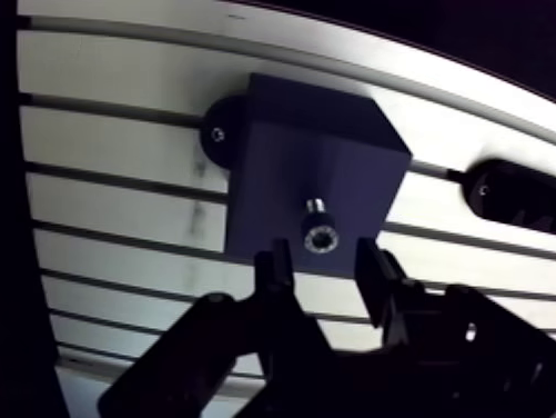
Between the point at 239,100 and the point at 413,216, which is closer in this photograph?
the point at 239,100

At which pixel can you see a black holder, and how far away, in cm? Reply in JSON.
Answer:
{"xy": [518, 197], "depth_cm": 26.1}

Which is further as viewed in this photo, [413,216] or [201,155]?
[413,216]

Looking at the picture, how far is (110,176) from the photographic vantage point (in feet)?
0.887

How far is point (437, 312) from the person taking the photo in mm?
116

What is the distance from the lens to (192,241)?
0.296 m

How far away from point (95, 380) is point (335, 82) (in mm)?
356

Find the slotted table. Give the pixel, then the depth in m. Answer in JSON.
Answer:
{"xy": [113, 217], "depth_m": 0.282}

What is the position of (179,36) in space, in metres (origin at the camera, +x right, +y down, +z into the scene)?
(-0.054, -0.097, 0.221)

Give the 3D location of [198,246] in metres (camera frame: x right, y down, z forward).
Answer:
(-0.057, 0.026, 0.299)

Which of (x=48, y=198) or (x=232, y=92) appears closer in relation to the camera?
(x=232, y=92)

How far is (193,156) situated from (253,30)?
8.6 centimetres

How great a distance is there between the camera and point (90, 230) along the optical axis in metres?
0.294

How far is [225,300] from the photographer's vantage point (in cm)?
12.8

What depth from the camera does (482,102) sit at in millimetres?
245

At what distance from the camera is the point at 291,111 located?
7.58 inches

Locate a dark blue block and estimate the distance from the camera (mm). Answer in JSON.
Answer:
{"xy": [274, 167], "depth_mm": 185}

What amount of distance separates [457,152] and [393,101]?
0.061 m

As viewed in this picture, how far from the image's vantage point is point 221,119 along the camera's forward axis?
9.23 inches

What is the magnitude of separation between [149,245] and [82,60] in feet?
0.466
